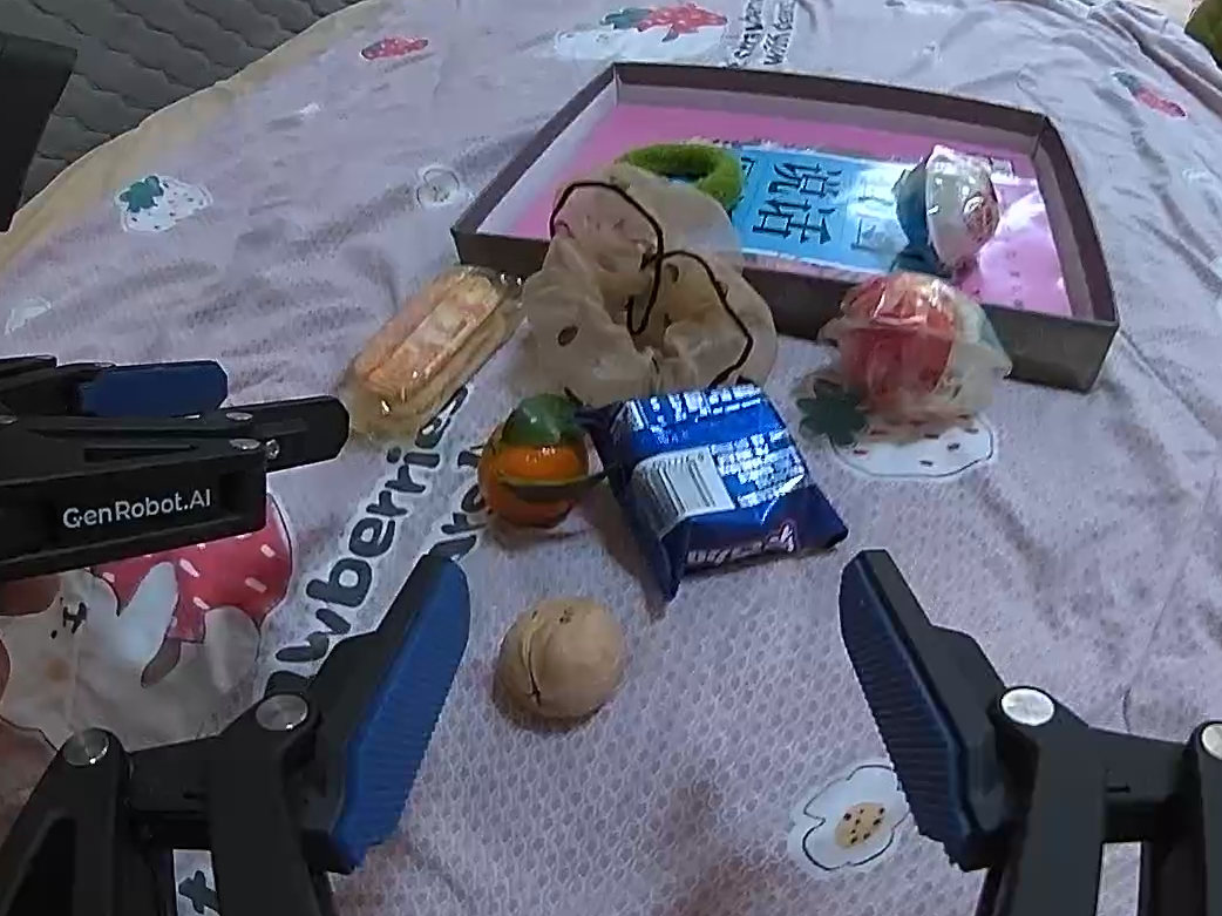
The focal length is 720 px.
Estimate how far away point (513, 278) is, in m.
0.309
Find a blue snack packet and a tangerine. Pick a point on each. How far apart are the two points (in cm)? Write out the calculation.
Blue snack packet: at (720, 481), depth ≈ 20.7 cm
Tangerine: at (533, 468), depth ≈ 22.1 cm
Gap in the image plane ≈ 5.7 cm
Depth gap = 22.1 − 20.7 = 1.4 cm
Distance = √(gap in the image plane² + depth gap²) = √(5.7² + 1.4²) = 5.9 cm
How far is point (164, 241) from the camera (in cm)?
38.7
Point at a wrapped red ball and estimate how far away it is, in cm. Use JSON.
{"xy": [907, 338], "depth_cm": 22.4}
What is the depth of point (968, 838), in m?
0.061
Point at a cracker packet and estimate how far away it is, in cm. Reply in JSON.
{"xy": [430, 338], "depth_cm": 28.0}
